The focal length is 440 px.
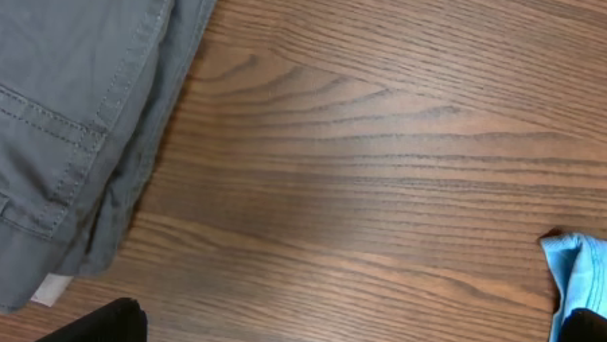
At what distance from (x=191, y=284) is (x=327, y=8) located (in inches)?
8.43

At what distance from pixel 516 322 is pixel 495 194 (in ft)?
0.34

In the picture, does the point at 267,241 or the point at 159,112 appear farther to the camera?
the point at 267,241

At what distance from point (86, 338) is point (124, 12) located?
167 millimetres

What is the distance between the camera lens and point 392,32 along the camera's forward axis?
0.982ft

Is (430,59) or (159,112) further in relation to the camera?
(430,59)

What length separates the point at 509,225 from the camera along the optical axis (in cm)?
31.4

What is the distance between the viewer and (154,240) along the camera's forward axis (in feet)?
1.04

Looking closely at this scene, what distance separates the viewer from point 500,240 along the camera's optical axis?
31.5 centimetres

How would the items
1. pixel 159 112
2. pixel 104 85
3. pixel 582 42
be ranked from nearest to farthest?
pixel 104 85 < pixel 159 112 < pixel 582 42

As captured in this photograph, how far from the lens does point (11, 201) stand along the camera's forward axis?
0.725ft

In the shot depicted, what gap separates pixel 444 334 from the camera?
32.3 cm

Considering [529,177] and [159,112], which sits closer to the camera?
[159,112]

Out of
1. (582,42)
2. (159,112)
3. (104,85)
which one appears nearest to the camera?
(104,85)

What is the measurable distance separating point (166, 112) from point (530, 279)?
0.28m

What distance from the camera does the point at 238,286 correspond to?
1.048 ft

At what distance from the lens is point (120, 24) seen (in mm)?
209

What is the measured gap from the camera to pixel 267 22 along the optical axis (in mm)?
300

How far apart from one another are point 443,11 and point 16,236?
0.927 ft

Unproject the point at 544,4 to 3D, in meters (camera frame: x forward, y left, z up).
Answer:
(0.296, -0.174, 0.121)

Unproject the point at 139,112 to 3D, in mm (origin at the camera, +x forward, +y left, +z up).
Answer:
(231, 82, 29)

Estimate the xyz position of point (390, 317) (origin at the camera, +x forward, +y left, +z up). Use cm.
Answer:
(32.2, -6.6, -10.9)

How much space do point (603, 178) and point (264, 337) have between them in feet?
0.93
